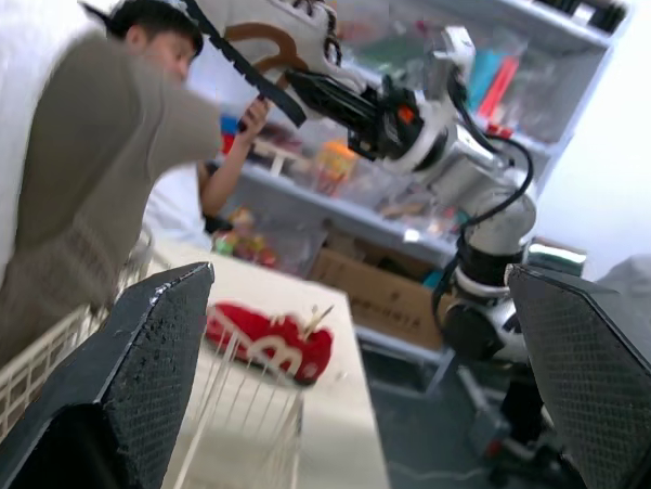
Compare the point at (101,69) with the point at (534,327): which one is closer to the camera? The point at (534,327)
I want to know how far the point at (629,387) is from the camera. Roughly is fine. Write numbers in words. Six centimetres
Of the point at (411,97) and the point at (54,86), is the latter farther from the camera? Nope
What's the camera's distance to the point at (50,196)? Roughly is fine. Write numbers in words. Eighteen centimetres
Estimate the camera's range to the point at (68,172). Roughly is fine. Write numbers in words. Eighteen centimetres
Please estimate how far the point at (101,69) lies from the point at (68,172). Roughly is fine. Write numbers in words. Five centimetres
distance from the point at (50,196) to the point at (629,387)? Roughly is fine. Write numbers in words. Twenty centimetres
